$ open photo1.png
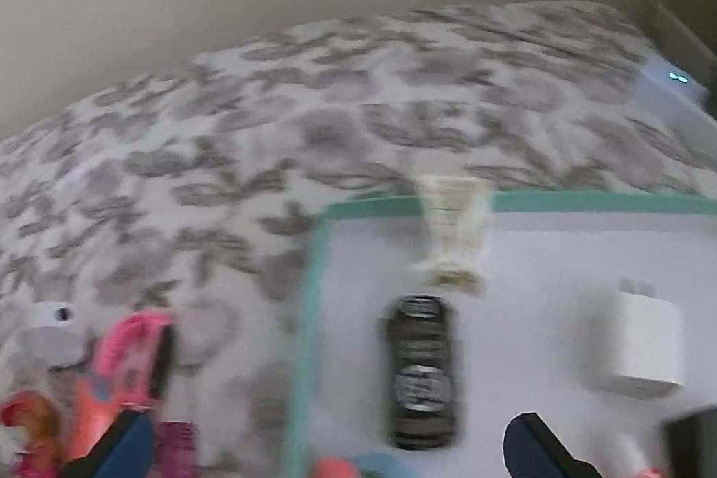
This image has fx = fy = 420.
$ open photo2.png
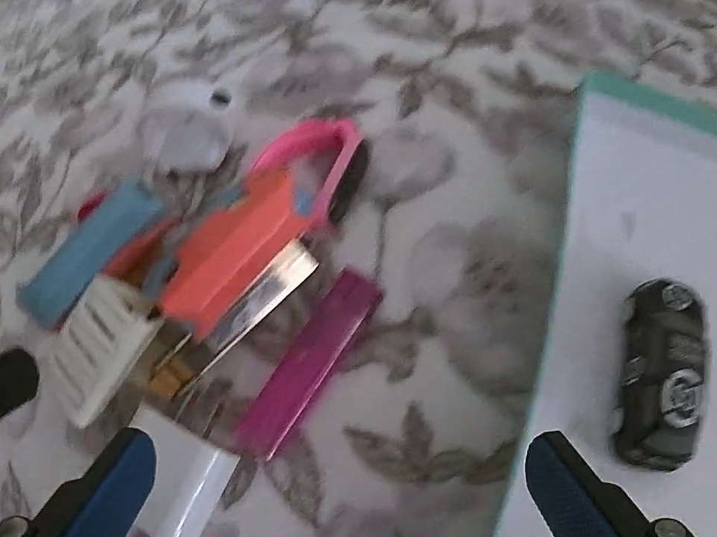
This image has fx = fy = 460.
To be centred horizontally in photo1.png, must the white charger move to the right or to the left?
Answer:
left
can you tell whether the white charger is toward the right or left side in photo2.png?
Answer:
left
